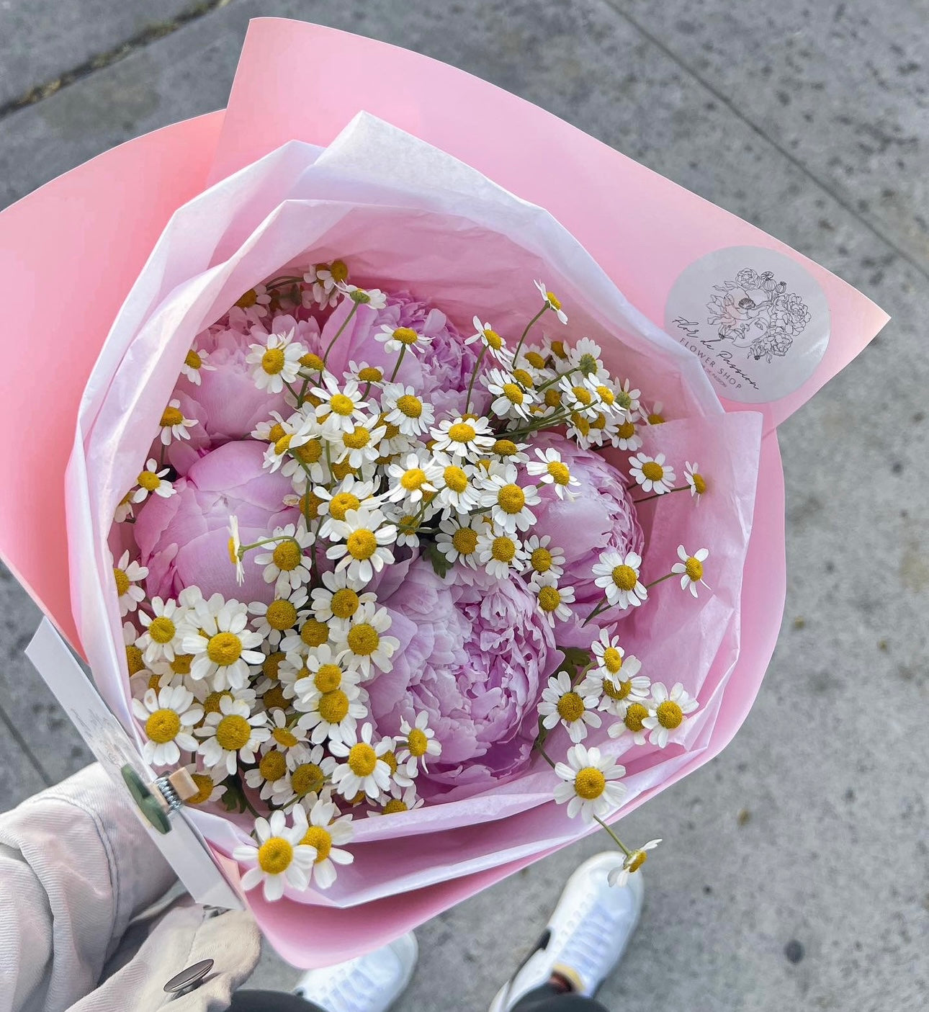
How much jaw opening does the round sticker label at 750,321 require? (in cm)
6.6 cm.

Can I get the width of the pink peony at 467,671? (in cm)
8.8 cm.

